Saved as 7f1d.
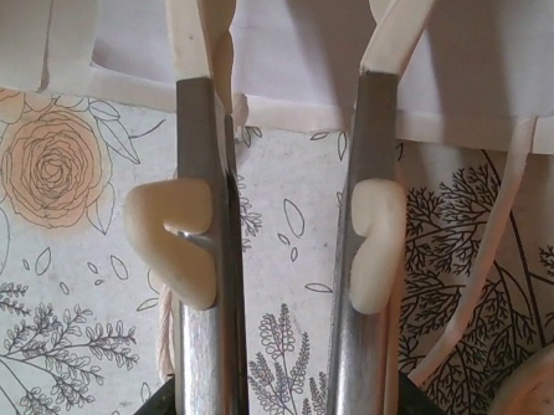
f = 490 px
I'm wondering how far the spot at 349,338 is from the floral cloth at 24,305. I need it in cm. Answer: about 12.7 cm
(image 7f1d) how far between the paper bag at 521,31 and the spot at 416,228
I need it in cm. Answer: about 5.5 cm
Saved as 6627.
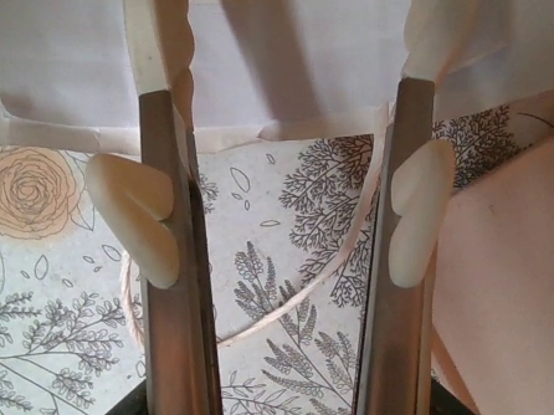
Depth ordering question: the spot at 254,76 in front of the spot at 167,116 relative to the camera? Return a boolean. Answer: false
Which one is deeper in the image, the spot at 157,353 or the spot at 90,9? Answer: the spot at 90,9
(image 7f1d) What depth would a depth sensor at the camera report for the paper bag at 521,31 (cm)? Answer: about 12.2 cm
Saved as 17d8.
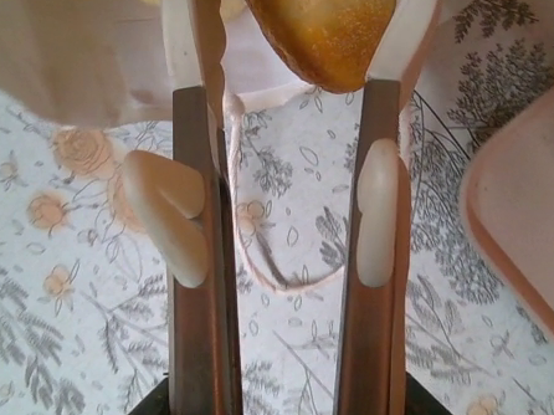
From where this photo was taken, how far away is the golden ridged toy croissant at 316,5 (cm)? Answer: about 11.7 cm
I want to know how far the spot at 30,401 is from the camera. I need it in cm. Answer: about 25.3 cm
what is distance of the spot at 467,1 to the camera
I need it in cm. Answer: about 21.2 cm
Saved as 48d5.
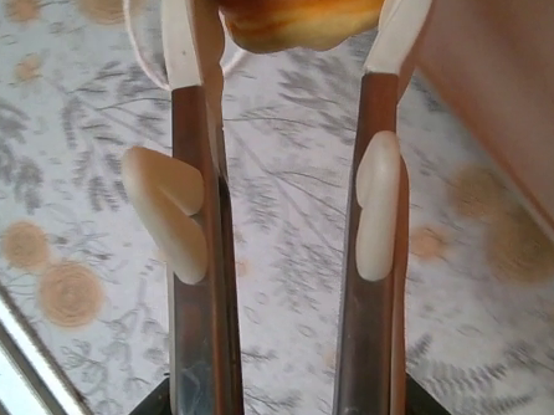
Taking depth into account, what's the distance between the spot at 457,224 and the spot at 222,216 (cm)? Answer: about 20.9 cm
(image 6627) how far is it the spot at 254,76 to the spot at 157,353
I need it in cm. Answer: about 12.0 cm
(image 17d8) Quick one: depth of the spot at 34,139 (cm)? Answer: about 24.4 cm
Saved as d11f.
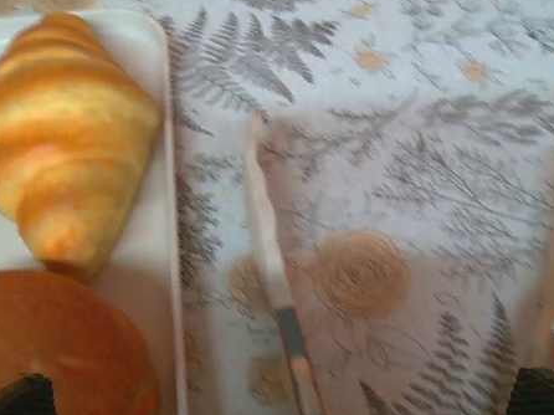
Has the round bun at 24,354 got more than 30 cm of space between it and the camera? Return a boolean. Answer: false
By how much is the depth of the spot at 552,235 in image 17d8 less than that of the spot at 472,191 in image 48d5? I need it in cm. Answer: 5.6 cm
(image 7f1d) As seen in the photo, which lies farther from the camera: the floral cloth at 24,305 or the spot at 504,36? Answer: the floral cloth at 24,305
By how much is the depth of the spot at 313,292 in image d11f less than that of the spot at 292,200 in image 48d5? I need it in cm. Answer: 8.1 cm
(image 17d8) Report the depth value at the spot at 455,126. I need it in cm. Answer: about 21.8 cm
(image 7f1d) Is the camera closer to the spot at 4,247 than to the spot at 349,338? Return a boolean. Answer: false
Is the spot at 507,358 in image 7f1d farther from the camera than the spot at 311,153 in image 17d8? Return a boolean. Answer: false
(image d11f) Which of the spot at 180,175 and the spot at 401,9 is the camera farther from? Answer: the spot at 401,9
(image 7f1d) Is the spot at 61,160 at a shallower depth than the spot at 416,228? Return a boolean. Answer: false
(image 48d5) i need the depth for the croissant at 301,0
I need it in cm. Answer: about 11.7 cm
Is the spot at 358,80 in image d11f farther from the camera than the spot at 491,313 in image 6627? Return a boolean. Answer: true
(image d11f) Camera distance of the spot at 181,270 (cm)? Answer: about 19.9 cm
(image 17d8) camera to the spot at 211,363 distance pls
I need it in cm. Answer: about 7.7 cm
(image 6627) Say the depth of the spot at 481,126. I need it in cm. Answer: about 19.5 cm
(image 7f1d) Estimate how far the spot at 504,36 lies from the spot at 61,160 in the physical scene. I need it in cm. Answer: about 13.2 cm
